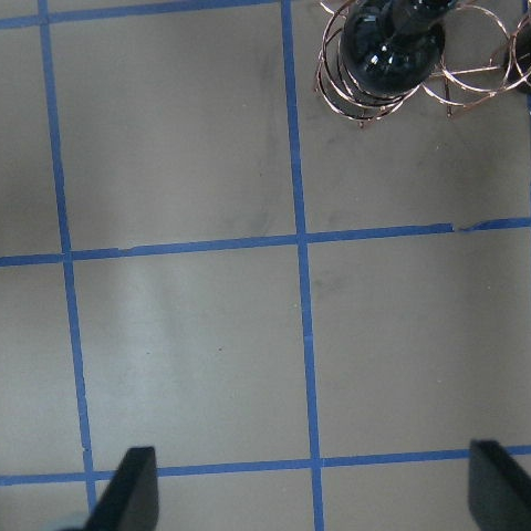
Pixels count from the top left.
* **left or right from the jaws to the bottle at (393, 39):** right
* **wrist frame vert delta from the tool axis to the bottle at (393, 39):** up: 7 inches
* **end effector approach offset of the bottle at (393, 39):** 7 inches
